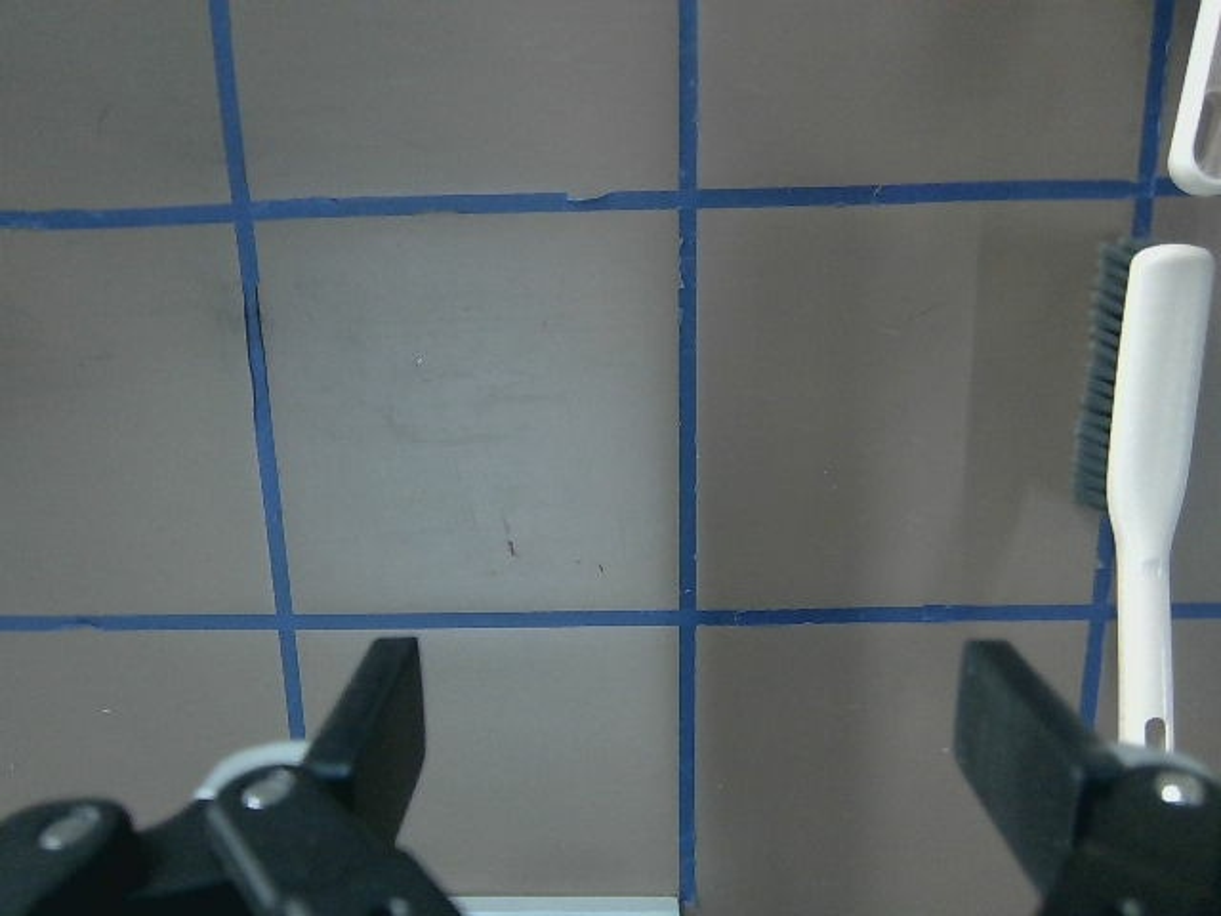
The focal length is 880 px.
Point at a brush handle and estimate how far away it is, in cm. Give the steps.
Pixel: (1164, 333)
Opposite edges: (1107, 491), (1181, 497)
Size in pixels = √((1181 − 1107)² + (497 − 491)²) = 74 px
True size ≈ 3.6 cm
Distance from the camera = focal length × true size ÷ size in pixels = 880 × 3.6 ÷ 74 = 42.8 cm
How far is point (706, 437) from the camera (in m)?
0.486
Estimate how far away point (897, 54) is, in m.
0.449
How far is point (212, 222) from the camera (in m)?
0.470
